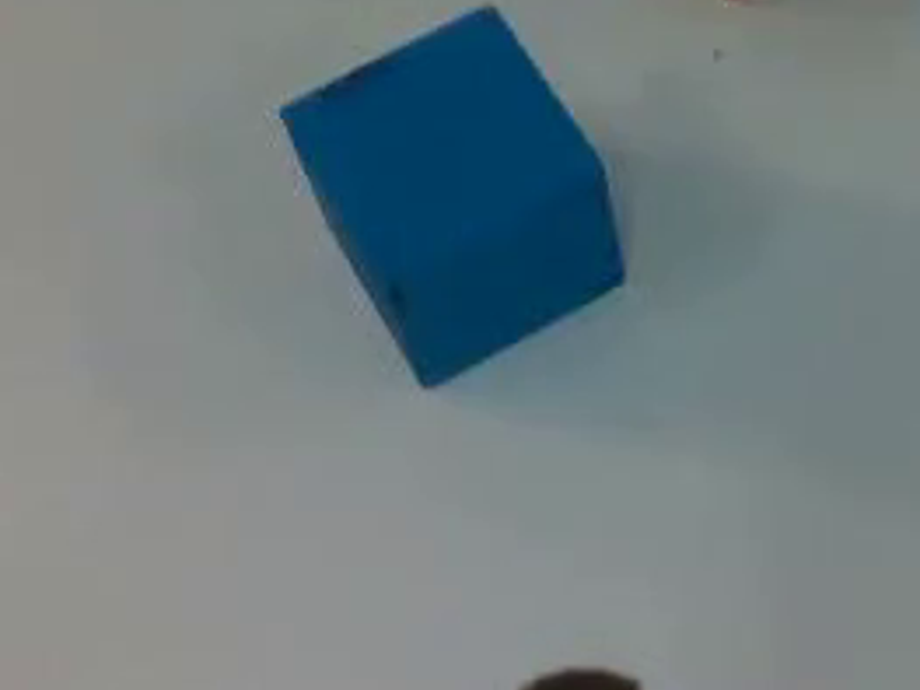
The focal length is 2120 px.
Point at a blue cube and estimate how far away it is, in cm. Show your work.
Location: (456, 183)
Endpoints: (389, 54), (538, 327)
Size in the image = √((538 - 389)² + (327 - 54)²) = 311 px
Physical size ≈ 6.5 cm
Depth = focal length × physical size / size in the image = 2120 × 6.5 / 311 = 44.3 cm
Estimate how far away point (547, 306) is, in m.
0.450
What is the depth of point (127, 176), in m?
0.482
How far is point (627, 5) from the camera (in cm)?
50.0
